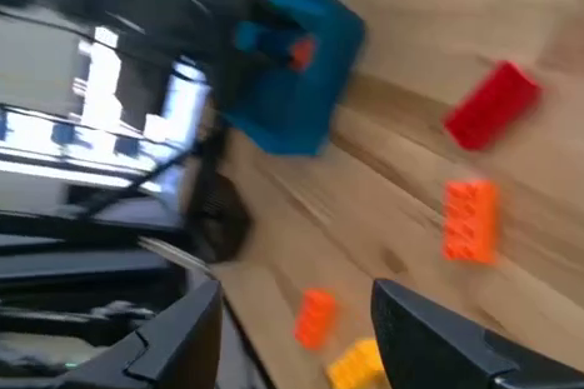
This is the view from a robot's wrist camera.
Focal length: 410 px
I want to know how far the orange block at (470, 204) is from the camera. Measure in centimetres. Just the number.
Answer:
31.4
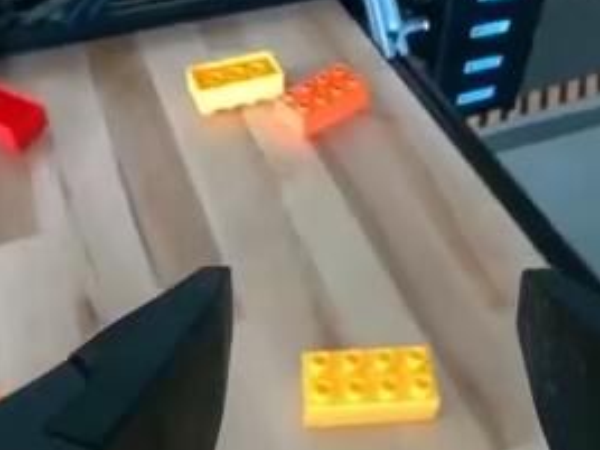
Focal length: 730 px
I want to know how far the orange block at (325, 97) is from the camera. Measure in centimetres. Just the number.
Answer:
51.5
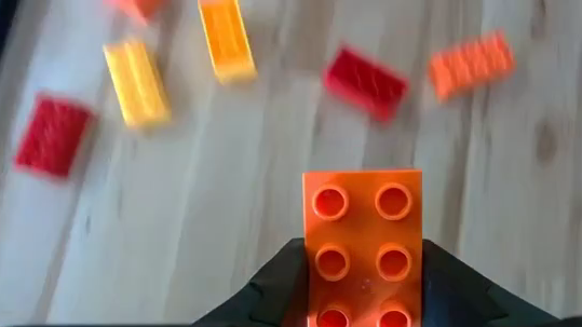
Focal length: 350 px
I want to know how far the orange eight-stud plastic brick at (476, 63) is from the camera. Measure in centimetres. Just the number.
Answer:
27.9
